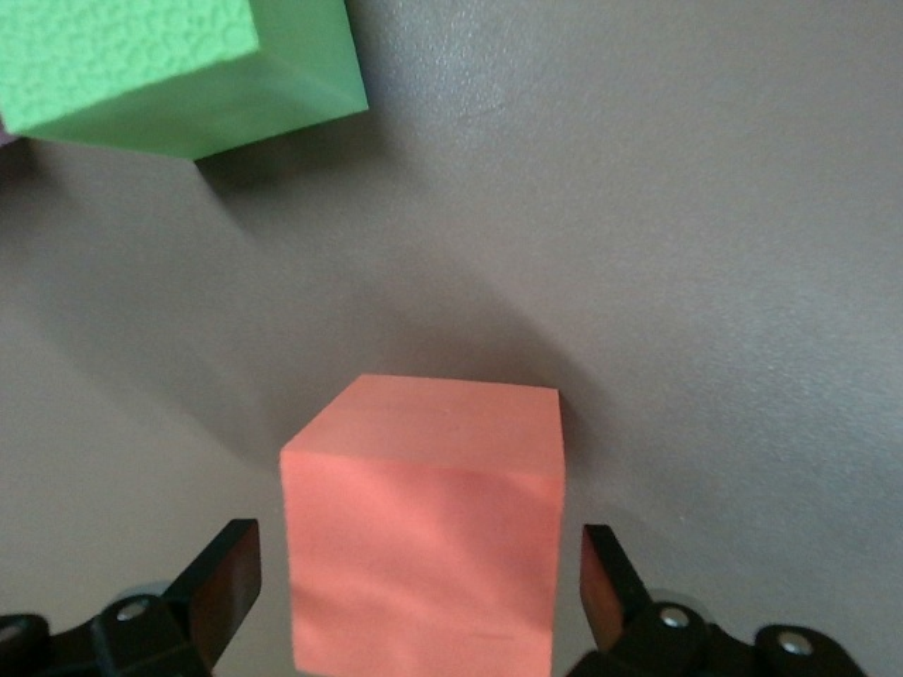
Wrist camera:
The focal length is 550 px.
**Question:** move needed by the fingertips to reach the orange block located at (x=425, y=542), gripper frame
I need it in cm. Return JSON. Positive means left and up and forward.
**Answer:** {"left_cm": -0.4, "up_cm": 2.4, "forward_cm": -4.5}

